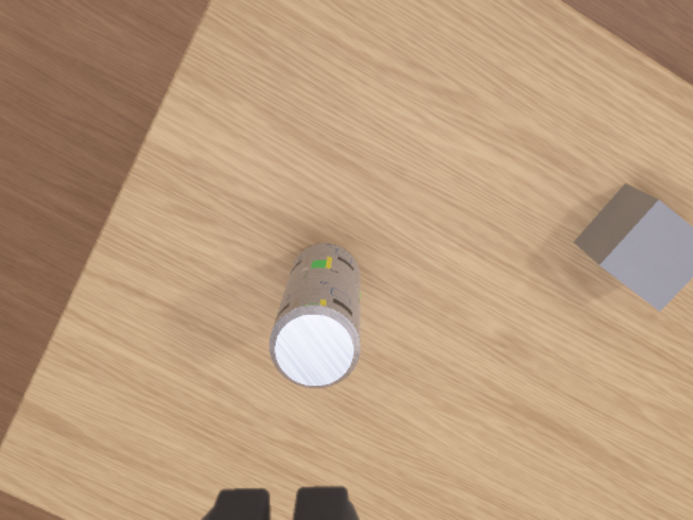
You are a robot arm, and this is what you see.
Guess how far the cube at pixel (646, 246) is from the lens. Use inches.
It's 17.0 in away.

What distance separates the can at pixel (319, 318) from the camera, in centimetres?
Around 36.7 cm.

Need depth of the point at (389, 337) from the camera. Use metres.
0.515 m.

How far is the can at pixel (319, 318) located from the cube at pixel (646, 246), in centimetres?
They're about 22.7 cm apart.

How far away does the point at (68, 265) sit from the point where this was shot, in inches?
Depth: 51.2 in.

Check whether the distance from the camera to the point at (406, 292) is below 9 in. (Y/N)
N

